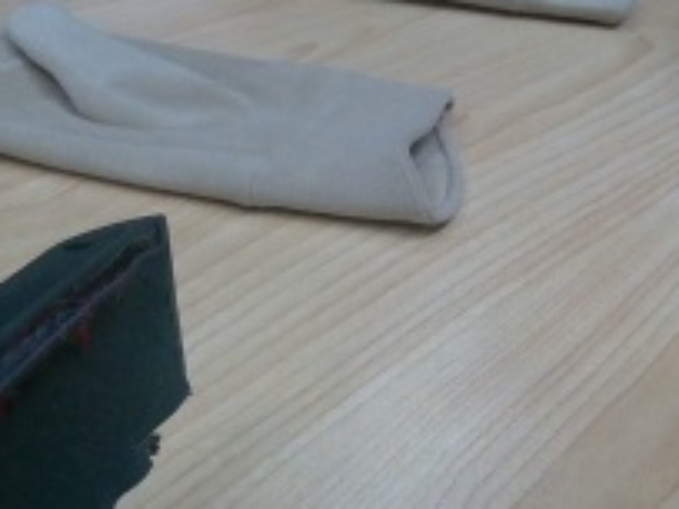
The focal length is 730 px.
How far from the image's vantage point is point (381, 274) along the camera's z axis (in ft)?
0.669

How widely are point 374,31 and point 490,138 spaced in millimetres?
113

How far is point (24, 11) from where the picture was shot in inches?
12.00

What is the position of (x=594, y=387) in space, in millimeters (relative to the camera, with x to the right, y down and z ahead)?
(61, 32, 167)

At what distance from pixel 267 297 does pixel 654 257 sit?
0.370ft

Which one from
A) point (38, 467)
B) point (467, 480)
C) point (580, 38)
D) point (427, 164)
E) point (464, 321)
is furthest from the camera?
point (580, 38)

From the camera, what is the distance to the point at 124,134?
0.265 metres

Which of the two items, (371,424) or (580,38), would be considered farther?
(580,38)

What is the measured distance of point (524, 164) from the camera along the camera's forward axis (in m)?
0.249

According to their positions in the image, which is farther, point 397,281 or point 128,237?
point 397,281

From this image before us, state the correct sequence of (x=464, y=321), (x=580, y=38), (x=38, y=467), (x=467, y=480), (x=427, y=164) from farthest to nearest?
(x=580, y=38), (x=427, y=164), (x=464, y=321), (x=467, y=480), (x=38, y=467)

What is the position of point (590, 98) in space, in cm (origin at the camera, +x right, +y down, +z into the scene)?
(10.6, -6.6, 29.0)

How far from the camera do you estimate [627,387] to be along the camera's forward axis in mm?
167

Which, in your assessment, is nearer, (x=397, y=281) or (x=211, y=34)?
(x=397, y=281)

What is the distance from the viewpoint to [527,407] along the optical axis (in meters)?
0.164

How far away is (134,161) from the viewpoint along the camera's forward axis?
0.249 m

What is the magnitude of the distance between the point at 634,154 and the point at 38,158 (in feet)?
0.678

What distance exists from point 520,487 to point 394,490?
1.03 inches

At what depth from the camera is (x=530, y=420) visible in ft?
0.529

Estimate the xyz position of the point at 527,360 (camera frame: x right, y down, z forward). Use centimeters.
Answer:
(4.7, 2.6, 17.5)

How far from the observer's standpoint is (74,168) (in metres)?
0.252

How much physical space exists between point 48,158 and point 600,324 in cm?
18.6

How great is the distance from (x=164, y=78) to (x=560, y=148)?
0.145 meters
